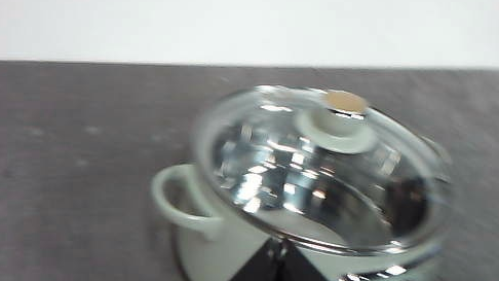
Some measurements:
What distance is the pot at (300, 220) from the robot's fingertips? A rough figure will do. 399mm
